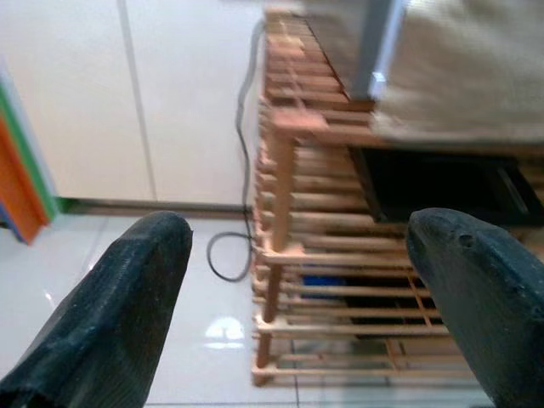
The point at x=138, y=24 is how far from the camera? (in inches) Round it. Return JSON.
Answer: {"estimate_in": 28}
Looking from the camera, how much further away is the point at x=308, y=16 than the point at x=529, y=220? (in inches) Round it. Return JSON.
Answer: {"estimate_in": 6}
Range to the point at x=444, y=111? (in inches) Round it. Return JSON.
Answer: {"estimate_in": 10}
